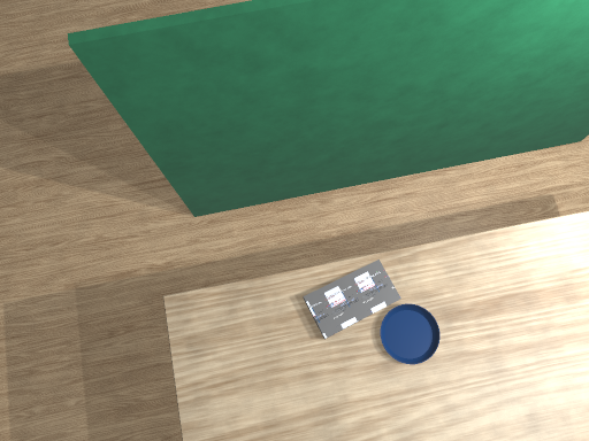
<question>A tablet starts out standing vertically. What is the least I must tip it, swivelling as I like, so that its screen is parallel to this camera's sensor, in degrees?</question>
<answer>75</answer>
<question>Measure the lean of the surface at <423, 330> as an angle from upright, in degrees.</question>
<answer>90</answer>
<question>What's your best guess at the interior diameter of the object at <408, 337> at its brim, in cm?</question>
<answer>11</answer>
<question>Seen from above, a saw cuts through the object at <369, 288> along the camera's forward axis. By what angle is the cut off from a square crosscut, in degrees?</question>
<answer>27</answer>
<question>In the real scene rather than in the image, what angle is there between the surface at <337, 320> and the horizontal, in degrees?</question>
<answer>10</answer>
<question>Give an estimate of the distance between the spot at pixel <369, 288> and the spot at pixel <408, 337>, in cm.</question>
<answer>12</answer>
